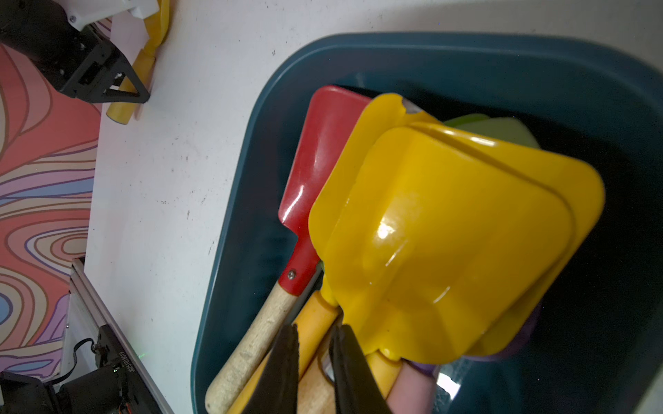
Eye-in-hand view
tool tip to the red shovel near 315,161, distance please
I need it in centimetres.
9 cm.
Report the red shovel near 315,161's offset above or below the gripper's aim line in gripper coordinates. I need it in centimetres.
5 cm up.
